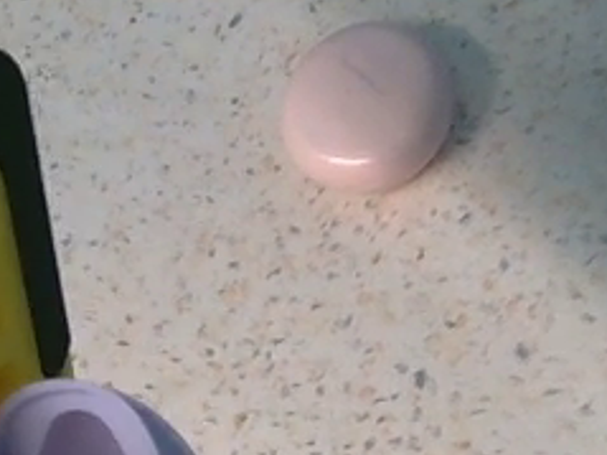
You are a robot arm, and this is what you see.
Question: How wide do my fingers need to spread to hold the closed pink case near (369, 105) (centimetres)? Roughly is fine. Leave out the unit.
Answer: 5

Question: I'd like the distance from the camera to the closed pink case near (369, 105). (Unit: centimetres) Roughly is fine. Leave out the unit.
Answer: 27

